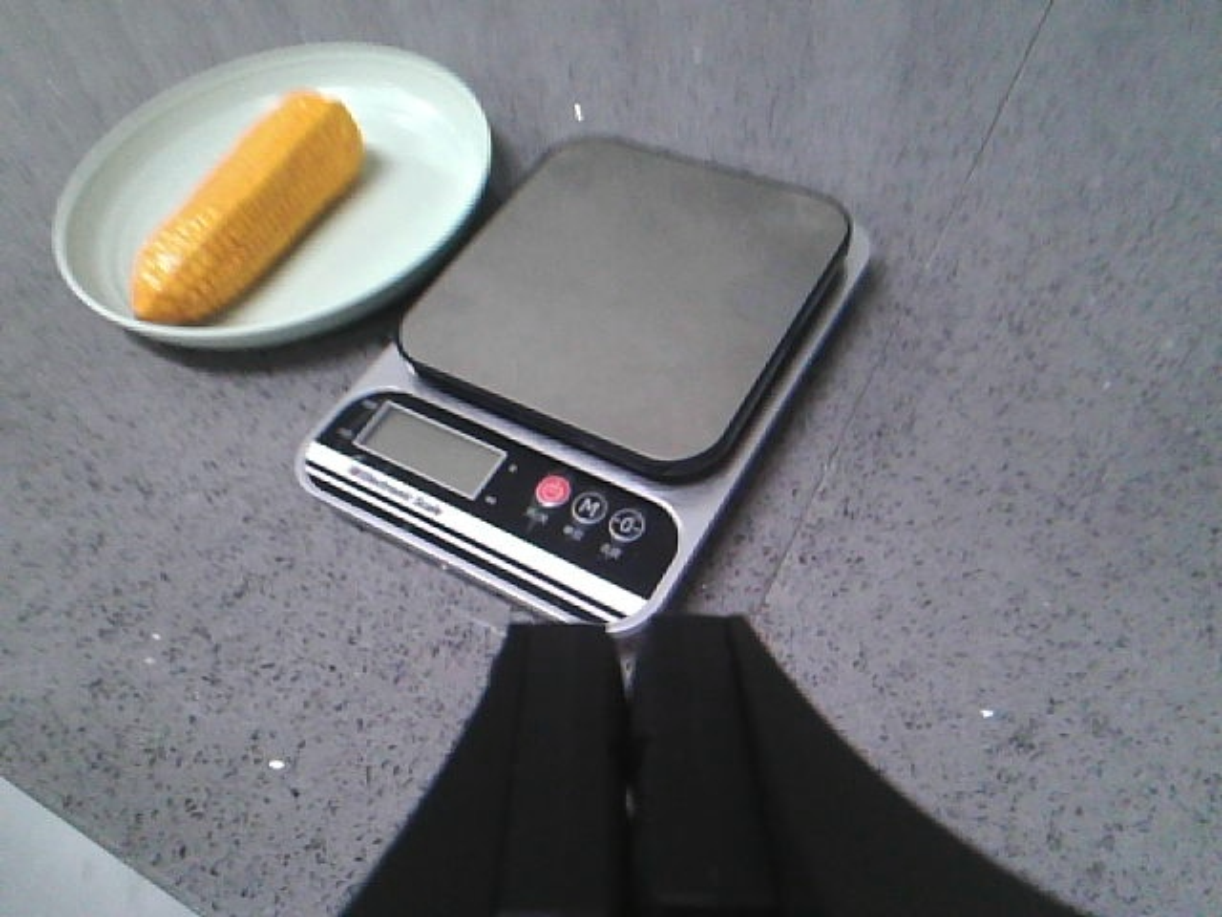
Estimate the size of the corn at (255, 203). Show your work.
Actual size ≈ 13.5 cm
Edge pixels: (147, 320), (345, 109)
Size in pixels = √((345 - 147)² + (320 - 109)²) = 289 px
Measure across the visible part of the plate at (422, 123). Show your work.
Actual size ≈ 20.1 cm
Edge pixels: (59, 269), (488, 126)
Size in pixels = √((488 - 59)² + (269 - 126)²) = 452 px
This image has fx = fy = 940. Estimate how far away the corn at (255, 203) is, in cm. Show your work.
Depth = focal length · actual size / size in pixels = 940 · 13.5 / 289 = 43.9 cm
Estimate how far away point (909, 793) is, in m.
0.277
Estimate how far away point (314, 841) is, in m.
0.282
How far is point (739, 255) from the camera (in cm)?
36.5
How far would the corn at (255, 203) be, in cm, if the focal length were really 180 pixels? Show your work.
Depth = focal length · actual size / size in pixels = 180 · 13.5 / 289 = 8.4 cm
